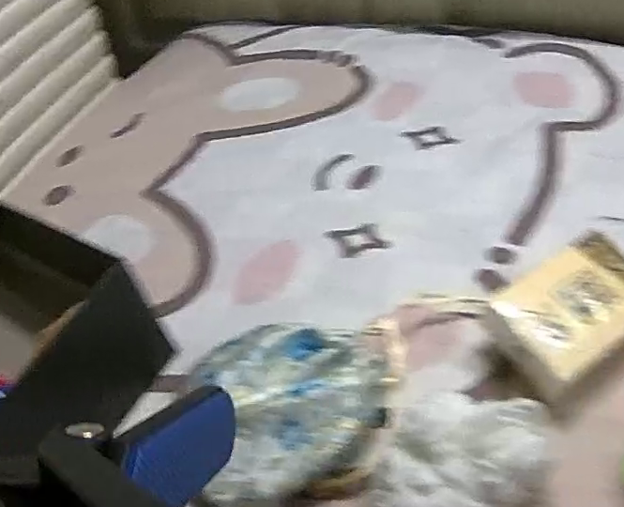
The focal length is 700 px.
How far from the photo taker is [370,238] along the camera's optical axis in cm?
39.5

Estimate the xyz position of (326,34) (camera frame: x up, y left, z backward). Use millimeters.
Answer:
(186, -8, -576)

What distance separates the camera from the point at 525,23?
0.529m

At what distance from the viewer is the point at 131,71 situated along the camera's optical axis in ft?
2.291

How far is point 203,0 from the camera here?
656mm

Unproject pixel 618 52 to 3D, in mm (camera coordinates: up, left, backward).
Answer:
(153, -228, -474)

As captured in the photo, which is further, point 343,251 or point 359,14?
point 359,14

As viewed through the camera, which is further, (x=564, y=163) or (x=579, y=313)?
(x=564, y=163)

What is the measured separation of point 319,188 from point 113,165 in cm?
17.8

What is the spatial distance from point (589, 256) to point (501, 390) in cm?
7.6

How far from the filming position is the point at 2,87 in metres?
0.516

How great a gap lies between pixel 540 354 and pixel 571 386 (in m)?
0.022

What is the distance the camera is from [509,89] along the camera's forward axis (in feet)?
1.539

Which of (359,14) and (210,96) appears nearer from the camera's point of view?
(210,96)

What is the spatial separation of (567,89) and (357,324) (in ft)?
0.792

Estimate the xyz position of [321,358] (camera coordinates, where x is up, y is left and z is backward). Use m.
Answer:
(-0.046, -0.003, -0.305)

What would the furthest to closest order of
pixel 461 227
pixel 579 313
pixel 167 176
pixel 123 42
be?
pixel 123 42 > pixel 167 176 > pixel 461 227 > pixel 579 313

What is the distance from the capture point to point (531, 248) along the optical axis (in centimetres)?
36.4

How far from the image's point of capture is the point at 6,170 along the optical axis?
53.9 cm

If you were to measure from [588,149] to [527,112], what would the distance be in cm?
5.7

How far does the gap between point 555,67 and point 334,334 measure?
0.951 ft

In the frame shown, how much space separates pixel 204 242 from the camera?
0.426m

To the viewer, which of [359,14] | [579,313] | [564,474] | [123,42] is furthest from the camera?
[123,42]
